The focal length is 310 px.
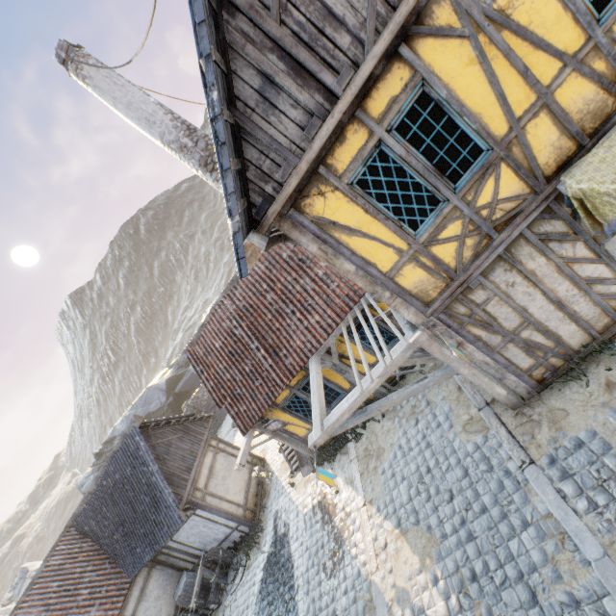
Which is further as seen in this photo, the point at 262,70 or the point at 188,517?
the point at 188,517

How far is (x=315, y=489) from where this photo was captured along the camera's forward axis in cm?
1016

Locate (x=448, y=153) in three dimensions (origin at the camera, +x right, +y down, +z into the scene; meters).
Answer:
(1.86, -2.05, 4.08)

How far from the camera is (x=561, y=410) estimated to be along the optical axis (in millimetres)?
5445

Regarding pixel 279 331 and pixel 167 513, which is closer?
pixel 279 331

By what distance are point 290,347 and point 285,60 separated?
22.4ft

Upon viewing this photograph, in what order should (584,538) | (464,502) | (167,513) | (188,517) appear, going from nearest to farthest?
(584,538), (464,502), (167,513), (188,517)

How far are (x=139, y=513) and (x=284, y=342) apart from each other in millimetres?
8989

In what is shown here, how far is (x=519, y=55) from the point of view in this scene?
3.66 meters

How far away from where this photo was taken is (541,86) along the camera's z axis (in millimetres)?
3766

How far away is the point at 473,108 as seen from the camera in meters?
3.87

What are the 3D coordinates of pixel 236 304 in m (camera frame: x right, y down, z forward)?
(-2.35, -0.11, 10.09)

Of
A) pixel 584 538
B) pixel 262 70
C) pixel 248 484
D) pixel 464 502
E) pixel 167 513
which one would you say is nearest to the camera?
pixel 262 70

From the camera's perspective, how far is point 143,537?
11.4 m

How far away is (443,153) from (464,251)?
1449 mm

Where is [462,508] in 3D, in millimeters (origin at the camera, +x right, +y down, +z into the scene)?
(2990, 3884, 5961)

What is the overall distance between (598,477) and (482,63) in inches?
234

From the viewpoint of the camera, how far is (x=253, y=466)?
1398 cm

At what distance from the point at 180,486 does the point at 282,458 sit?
4064 millimetres

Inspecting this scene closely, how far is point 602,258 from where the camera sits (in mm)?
4801

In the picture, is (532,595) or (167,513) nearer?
(532,595)

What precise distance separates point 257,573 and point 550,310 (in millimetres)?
11788

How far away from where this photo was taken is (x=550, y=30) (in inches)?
140
